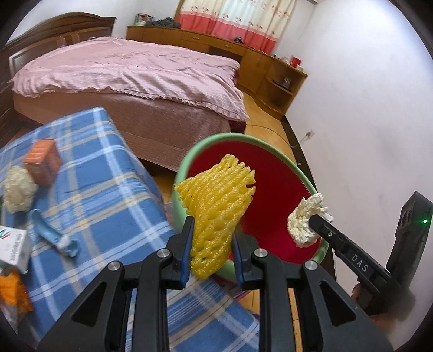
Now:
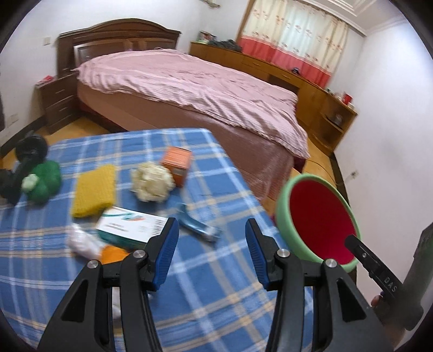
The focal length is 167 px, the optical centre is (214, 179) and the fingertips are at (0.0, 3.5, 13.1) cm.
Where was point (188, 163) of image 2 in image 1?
[45, 155]
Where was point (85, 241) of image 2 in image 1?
out of view
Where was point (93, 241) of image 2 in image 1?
out of view
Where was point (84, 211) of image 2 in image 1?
out of view
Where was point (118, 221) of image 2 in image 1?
out of view
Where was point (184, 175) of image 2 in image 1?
[46, 171]
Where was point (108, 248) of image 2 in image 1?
out of view
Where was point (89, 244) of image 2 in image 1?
out of view
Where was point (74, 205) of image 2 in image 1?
out of view
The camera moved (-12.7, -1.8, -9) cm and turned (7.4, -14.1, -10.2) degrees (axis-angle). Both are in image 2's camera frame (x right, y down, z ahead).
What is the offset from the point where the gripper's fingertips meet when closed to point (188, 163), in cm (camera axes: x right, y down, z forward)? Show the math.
In image 1: (45, 155)
Lens distortion: too large to triangulate
Depth by eye ≈ 26.3 cm
Right of the camera = (x - centre x) * depth / focal length = (188 - 214) * 26.3 / 167 = -4.1 cm
Down from the camera = (y - centre y) * depth / focal length = (163 - 179) * 26.3 / 167 = -2.5 cm
Offset = (right, down, depth) - fingertips = (-4.1, -2.5, 26.3) - (0.0, 3.5, 13.1) = (-4.1, -6.0, 13.2) cm
Between the fingers? no
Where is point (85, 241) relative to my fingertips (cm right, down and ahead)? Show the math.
In image 1: out of view, so can't triangulate
Depth by eye ≈ 14.8 cm
Right of the camera ≈ -15.8 cm
Down from the camera ≈ 7.6 cm
Offset = (right, down, depth) - fingertips = (-15.8, 7.6, 14.8) - (0.0, 3.5, 13.1) = (-15.8, 4.1, 1.7) cm
Between the fingers? no
